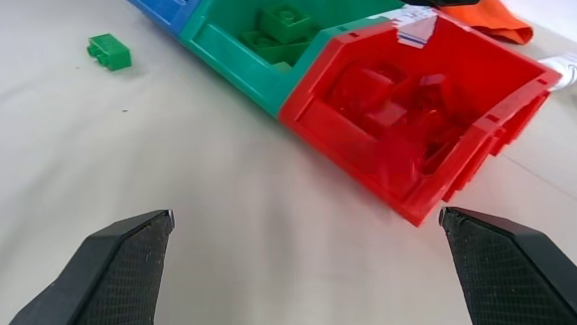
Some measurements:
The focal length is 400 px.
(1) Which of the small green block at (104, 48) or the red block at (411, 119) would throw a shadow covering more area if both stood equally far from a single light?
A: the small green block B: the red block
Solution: B
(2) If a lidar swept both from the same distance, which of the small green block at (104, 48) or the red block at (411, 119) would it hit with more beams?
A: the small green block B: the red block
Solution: B
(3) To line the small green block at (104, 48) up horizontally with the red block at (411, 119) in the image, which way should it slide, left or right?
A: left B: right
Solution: B
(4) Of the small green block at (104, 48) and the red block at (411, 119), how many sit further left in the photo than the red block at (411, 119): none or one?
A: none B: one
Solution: B
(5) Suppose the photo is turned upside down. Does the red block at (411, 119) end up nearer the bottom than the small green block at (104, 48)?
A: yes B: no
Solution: B
